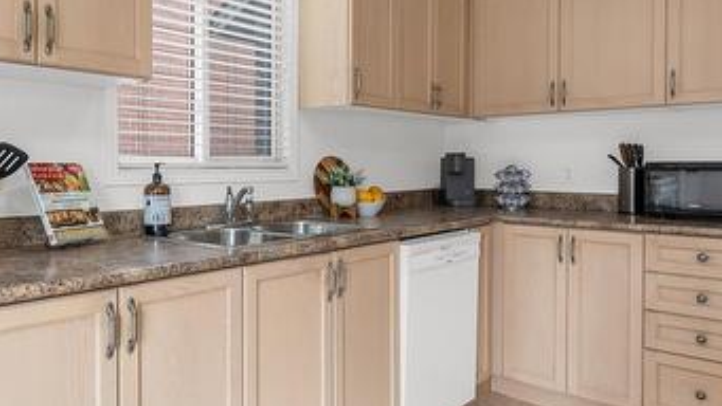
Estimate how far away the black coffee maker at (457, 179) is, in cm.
348.6
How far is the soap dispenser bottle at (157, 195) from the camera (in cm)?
206.4
